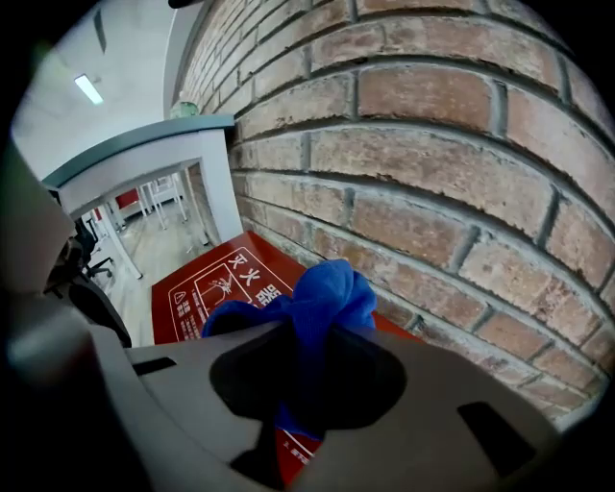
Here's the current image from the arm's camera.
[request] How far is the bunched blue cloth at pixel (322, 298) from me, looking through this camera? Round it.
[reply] around 9 cm
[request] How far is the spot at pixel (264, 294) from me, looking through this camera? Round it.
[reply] around 14 cm
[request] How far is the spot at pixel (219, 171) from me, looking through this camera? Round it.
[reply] around 25 cm
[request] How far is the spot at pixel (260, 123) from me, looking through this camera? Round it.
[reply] around 19 cm
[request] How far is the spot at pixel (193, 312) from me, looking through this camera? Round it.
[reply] around 12 cm
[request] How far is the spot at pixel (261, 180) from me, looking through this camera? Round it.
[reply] around 25 cm
